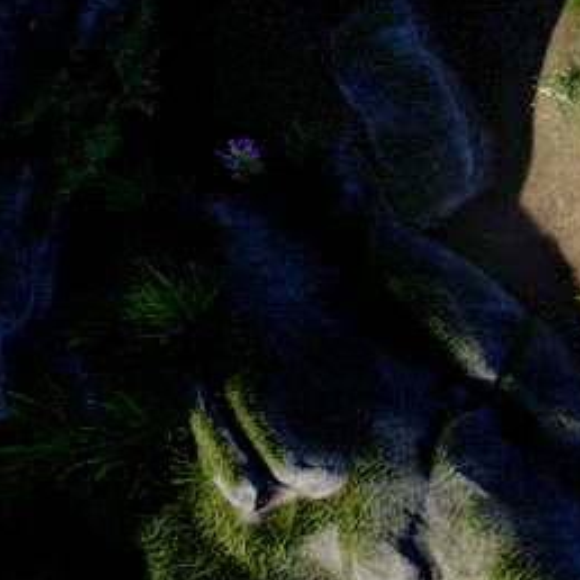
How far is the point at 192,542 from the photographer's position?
253 inches

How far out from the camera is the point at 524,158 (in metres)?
7.84

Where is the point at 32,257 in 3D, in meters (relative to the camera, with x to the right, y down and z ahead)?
(-2.42, -0.39, 7.44)

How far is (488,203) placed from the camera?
8022 mm

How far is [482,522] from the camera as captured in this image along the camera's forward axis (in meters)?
5.90

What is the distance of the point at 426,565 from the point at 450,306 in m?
2.20

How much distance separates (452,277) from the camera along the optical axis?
285 inches

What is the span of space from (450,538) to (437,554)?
0.17 m

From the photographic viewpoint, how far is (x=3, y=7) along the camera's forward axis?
791cm

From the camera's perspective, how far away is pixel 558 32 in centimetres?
715

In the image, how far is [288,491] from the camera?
620 centimetres

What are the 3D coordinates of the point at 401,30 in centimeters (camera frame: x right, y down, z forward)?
(128, -299, 778)

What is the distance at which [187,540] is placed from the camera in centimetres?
644

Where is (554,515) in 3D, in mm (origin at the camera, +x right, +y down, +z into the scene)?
(2180, 1787, 6023)

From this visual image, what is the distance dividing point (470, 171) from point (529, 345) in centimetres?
193
